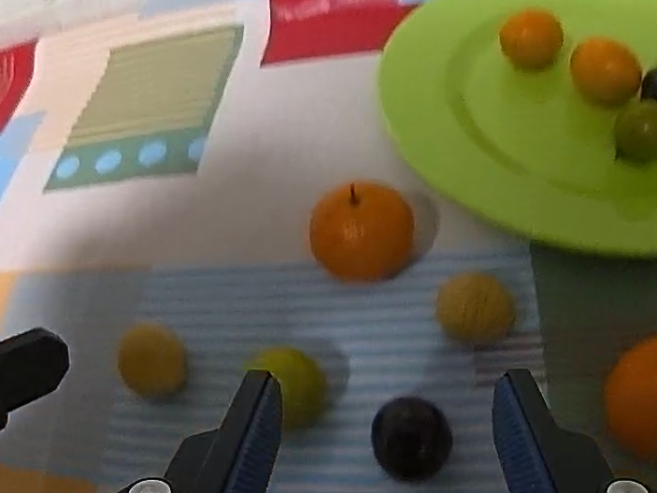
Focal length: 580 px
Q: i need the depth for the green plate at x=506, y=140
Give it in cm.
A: Approximately 25.7 cm.
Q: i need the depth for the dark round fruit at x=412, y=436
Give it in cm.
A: Approximately 16.5 cm.
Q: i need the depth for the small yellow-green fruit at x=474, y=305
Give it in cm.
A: Approximately 19.1 cm.
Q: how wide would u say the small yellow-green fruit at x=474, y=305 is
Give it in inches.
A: Approximately 1.0 in.
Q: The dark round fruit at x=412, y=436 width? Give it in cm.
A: Approximately 2.5 cm.
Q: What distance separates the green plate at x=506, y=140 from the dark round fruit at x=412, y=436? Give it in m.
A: Approximately 0.145 m.
